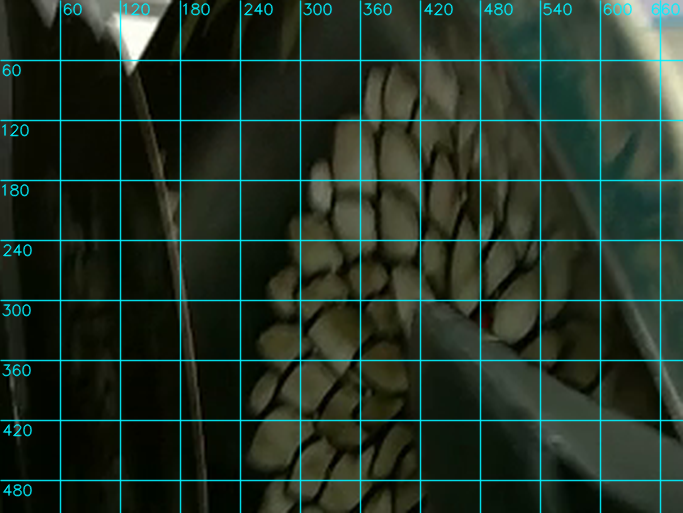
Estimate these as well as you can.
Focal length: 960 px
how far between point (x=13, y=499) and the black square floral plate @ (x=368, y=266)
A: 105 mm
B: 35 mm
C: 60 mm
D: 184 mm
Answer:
A
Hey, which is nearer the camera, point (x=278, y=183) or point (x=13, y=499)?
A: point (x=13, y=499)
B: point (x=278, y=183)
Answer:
A
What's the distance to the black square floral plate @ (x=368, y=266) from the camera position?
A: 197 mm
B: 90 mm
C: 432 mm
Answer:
A
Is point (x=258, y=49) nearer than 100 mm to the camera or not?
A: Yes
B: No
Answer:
B
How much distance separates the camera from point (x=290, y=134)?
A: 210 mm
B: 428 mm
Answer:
A
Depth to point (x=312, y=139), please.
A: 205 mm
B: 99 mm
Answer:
A
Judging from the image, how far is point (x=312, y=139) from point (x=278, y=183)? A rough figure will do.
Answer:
14 mm.
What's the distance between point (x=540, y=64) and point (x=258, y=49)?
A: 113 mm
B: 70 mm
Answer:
B
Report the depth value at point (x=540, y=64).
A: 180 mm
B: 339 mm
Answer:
A
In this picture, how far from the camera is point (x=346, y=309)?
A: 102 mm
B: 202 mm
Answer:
B
